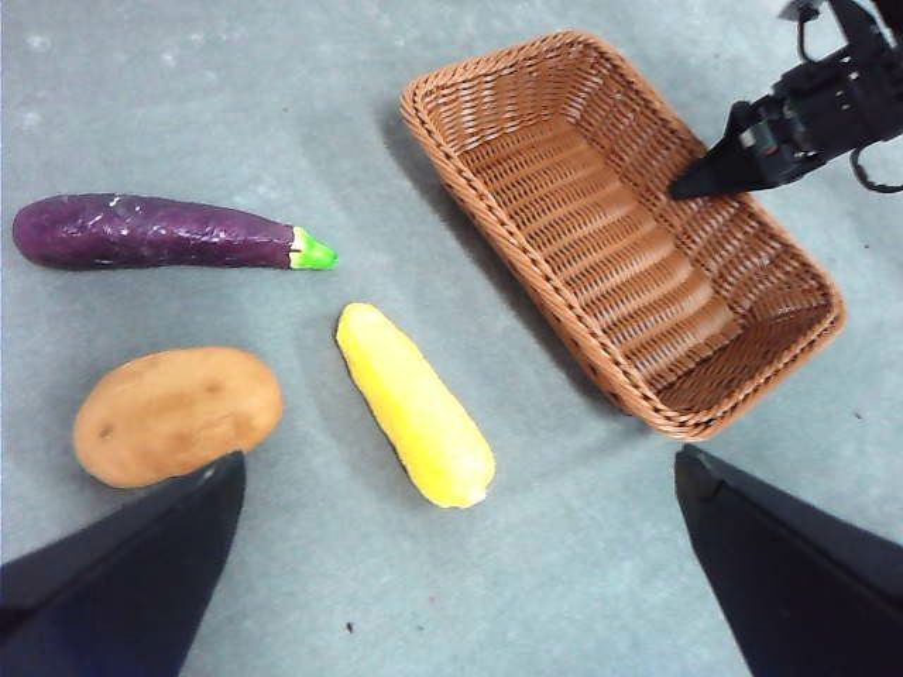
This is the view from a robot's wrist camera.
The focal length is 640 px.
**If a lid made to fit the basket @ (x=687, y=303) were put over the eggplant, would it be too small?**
no

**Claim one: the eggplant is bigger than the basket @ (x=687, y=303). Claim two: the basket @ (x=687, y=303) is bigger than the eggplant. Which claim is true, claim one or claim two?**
claim two

